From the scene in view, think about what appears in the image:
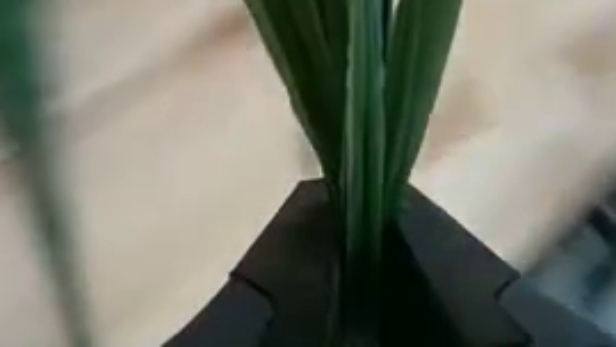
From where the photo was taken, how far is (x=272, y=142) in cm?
30.3

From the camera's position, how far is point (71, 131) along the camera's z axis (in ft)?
0.824

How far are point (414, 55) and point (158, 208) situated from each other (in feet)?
0.679

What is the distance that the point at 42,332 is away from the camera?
0.271 meters

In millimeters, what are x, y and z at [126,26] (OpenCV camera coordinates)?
(-62, -51, 249)

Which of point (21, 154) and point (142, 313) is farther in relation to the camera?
point (142, 313)

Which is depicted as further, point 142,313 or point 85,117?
point 142,313

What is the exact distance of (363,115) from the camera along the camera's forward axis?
9.0cm

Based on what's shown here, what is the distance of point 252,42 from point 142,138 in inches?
2.17

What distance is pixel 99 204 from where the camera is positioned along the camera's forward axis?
0.266 m

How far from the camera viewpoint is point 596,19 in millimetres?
402

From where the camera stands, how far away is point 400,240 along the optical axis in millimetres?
85

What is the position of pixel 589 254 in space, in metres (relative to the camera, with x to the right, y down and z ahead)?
(0.166, 0.047, 0.448)

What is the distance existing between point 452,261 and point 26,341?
0.228 m

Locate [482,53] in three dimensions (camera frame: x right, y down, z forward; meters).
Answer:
(0.085, -0.059, 0.358)

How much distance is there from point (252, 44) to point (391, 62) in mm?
197

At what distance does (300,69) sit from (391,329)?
0.106 ft

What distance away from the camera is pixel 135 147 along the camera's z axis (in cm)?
26.7

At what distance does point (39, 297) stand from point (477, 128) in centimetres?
22.0

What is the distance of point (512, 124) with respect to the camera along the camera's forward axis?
38.8 centimetres
